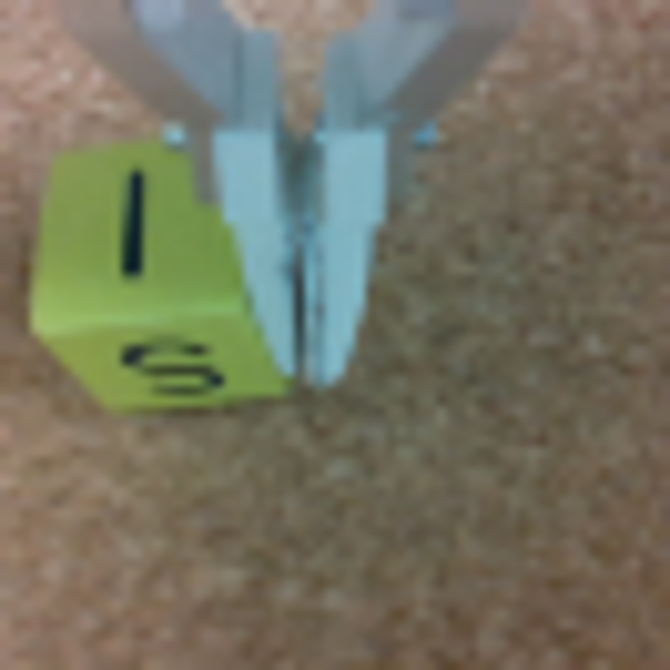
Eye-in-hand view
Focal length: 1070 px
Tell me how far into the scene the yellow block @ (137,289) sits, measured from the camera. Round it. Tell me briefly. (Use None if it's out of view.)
7 inches.

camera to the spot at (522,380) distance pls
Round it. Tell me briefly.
Depth: 8 inches.

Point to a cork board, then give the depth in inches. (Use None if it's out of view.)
(532,543), 7 inches

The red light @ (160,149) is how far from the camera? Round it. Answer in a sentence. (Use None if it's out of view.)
None

